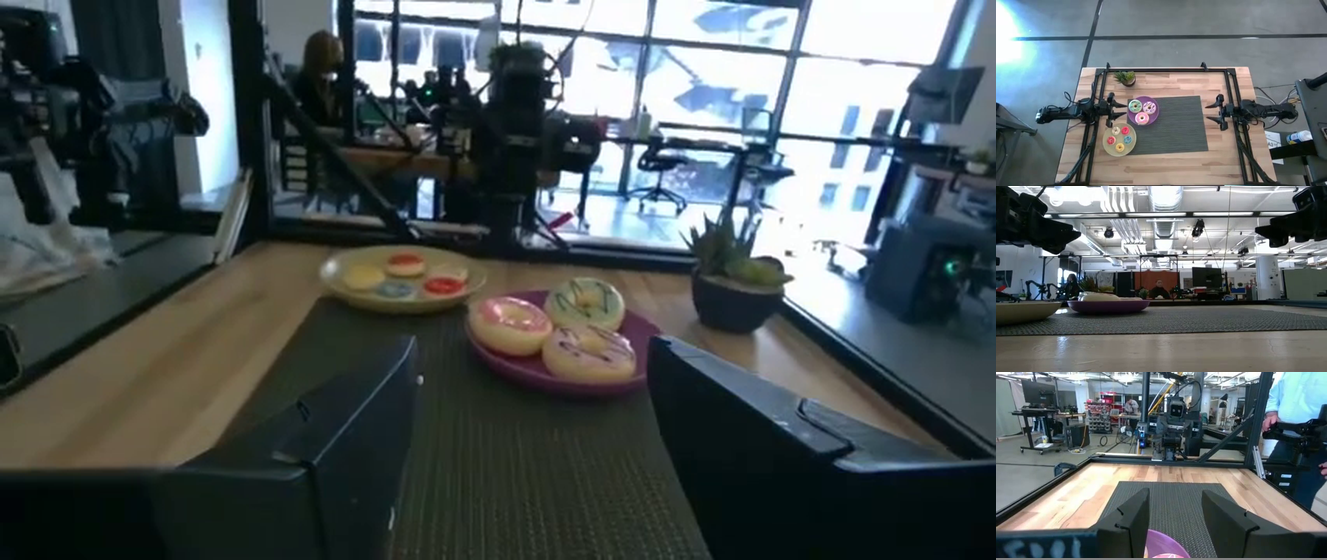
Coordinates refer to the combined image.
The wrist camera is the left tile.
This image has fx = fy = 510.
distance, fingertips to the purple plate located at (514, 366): 338 mm
